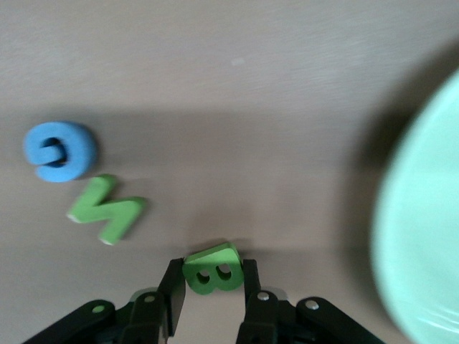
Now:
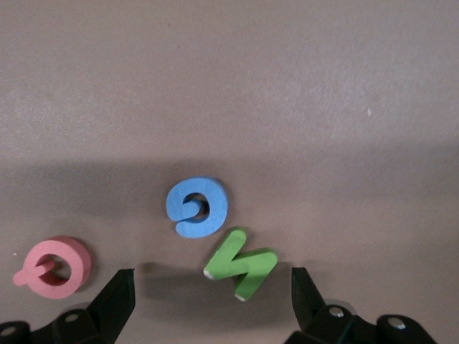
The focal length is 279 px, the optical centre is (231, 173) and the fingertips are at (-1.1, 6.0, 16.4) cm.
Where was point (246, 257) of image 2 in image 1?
[108, 204]
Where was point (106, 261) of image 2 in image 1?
out of view
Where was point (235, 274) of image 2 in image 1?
[99, 219]
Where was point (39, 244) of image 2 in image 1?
out of view
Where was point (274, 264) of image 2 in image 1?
[137, 212]
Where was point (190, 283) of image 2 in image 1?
[57, 224]
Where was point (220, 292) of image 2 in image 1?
[90, 235]
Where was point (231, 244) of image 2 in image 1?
[92, 190]
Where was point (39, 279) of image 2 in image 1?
out of view
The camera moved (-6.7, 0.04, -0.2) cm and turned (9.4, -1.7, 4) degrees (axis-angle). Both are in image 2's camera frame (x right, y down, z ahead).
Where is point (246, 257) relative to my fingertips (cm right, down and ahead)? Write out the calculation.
In image 1: (108, 204)
Lens distortion: small
Without the rotation = (108, 204) rotated by (-9.4, 1.7, -4) degrees = (118, 259)
Disparity in x = 118 - 246 = -128 px
Pixels from centre = 118 - 231 = -113 px
Depth = (focal length × move right - pixels from centre × move ahead) / disparity = (279 × (-6.7) - (-113) × (-0.2)) / (-128) = (-1869.3 - 22.6) / (-128) = -1891.9 / (-128) = 14.8 cm
Right of the camera = (x - centre x) × depth / focal length = (246 - 231) × 14.8 / 279 = 0.8 cm
Down from the camera = (y - centre y) × depth / focal length = (257 - 173) × 14.8 / 279 = 4.5 cm
Offset = (right, down, depth) - fingertips = (0.8, 4.5, 14.8) - (-1.1, 6.0, 16.4) = (1.9, -1.5, -1.6) cm
Between the fingers? maybe
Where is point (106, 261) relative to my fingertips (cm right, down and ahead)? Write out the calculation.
In image 1: out of view, so can't triangulate
Estimated depth ≈ 15.4 cm
Right of the camera ≈ -7.0 cm
Down from the camera ≈ 5.0 cm
Offset = (right, down, depth) - fingertips = (-7.0, 5.0, 15.4) - (-1.1, 6.0, 16.4) = (-5.9, -1.0, -1.0) cm
Between the fingers? no
